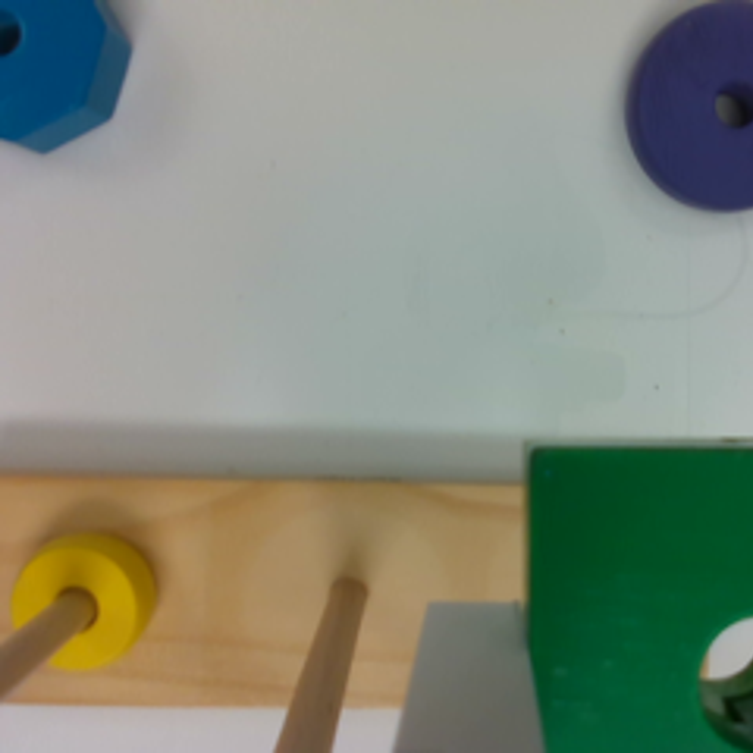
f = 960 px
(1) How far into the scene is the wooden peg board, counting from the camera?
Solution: 14.1 inches
